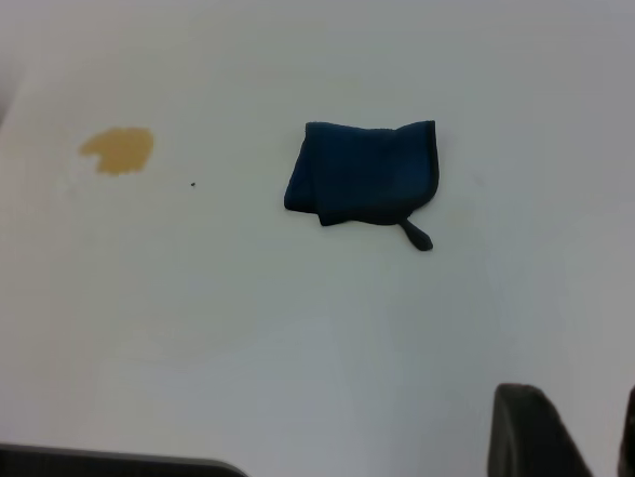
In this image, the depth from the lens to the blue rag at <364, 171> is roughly 58.1 centimetres.
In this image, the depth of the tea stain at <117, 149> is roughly 64.1 centimetres.
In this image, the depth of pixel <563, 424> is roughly 46.1 centimetres.
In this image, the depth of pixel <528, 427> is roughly 10.3 centimetres.
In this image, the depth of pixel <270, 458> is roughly 46.3 centimetres.
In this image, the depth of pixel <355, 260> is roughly 55.1 centimetres.
